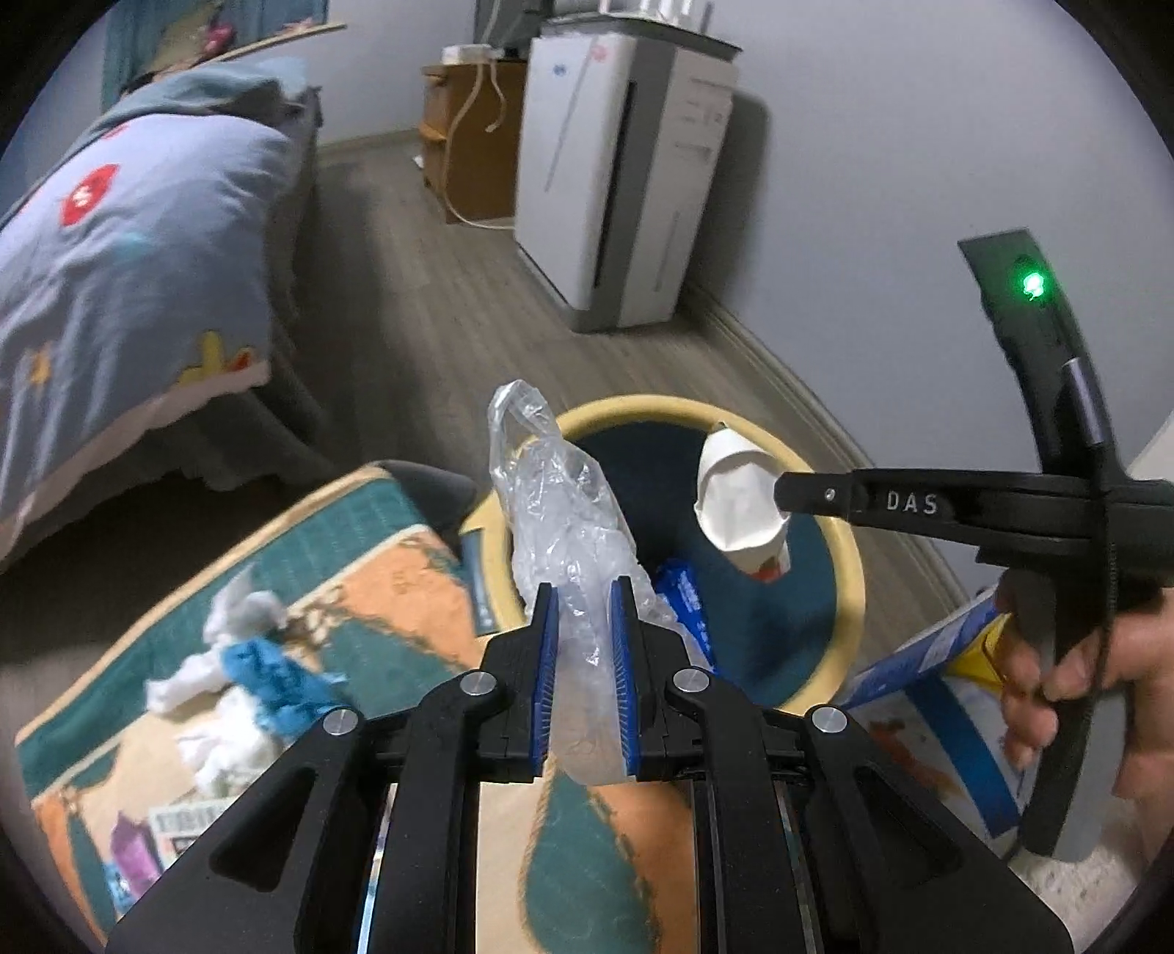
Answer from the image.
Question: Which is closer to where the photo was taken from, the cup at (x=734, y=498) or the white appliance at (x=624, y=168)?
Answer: the cup

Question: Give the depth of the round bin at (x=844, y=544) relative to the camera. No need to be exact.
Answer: about 11 in

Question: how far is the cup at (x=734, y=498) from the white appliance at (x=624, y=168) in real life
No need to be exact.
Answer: about 25 in

